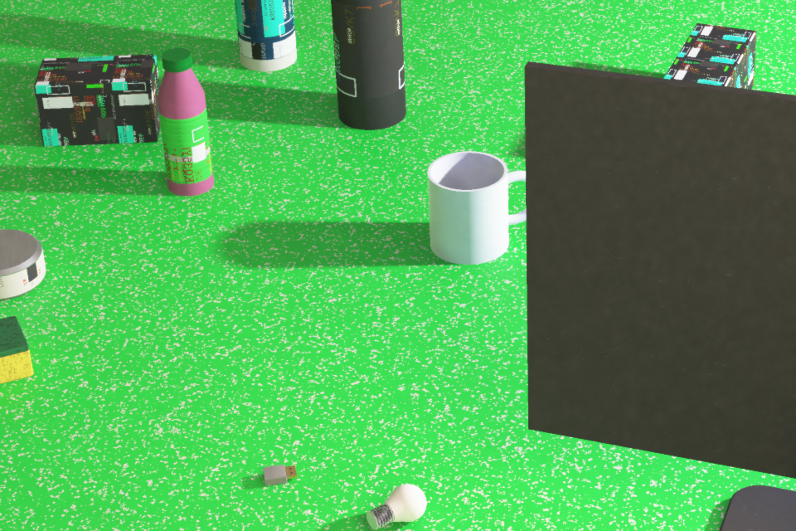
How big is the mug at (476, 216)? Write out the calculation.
True size ~ 11.3 cm
Edges: (476, 152), (476, 263)
Apparent size = 263 - 152 = 111 px
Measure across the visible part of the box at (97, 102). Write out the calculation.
True size ~ 9.7 cm
Edges: (95, 56), (99, 143)
Apparent size = sqrt((99 - 95)**2 + (143 - 56)**2) = 87 px
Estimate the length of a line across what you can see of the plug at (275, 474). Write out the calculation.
True size ~ 2.8 cm
Edges: (264, 476), (296, 472)
Apparent size = sqrt((296 - 264)**2 + (476 - 472)**2) = 32 px
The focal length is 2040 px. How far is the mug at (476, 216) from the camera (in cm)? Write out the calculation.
Distance from the camera = focal length * true size / apparent size = 2040 * 11.3 / 111 = 207.7 cm
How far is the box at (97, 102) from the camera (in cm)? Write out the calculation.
Distance from the camera = focal length * true size / apparent size = 2040 * 9.7 / 87 = 227.4 cm
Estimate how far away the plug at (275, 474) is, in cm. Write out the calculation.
Distance from the camera = focal length * true size / apparent size = 2040 * 2.8 / 32 = 178.5 cm
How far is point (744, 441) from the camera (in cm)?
156.8
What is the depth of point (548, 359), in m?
1.592
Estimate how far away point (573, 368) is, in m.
1.588
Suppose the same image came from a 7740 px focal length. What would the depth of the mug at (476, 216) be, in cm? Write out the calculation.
Distance from the camera = focal length * true size / apparent size = 7740 * 11.3 / 111 = 787.9 cm
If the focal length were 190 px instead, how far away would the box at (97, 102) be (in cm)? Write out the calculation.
Distance from the camera = focal length * true size / apparent size = 190 * 9.7 / 87 = 21.2 cm
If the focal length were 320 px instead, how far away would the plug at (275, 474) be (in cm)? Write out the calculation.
Distance from the camera = focal length * true size / apparent size = 320 * 2.8 / 32 = 28.0 cm
